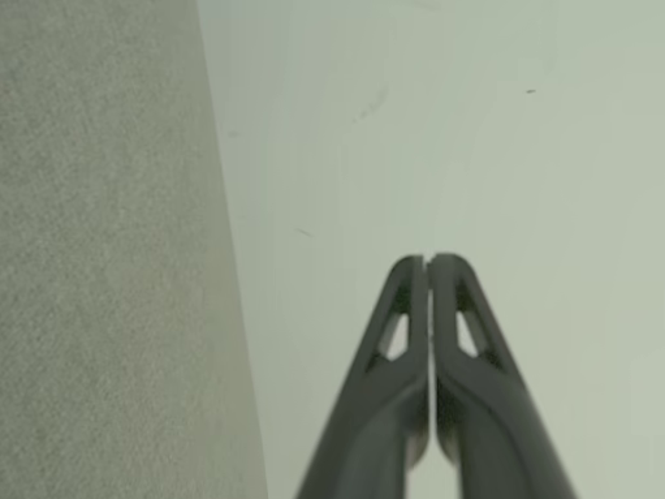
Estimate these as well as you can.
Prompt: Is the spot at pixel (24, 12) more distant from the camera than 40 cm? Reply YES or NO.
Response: NO

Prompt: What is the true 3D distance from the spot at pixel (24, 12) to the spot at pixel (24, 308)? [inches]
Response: 3.4 in

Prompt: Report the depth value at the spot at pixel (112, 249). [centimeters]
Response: 25.6 cm

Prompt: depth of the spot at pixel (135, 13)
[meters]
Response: 0.263 m

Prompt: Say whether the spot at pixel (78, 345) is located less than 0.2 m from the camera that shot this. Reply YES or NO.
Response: NO

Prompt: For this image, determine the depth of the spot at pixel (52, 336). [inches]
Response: 8.7 in

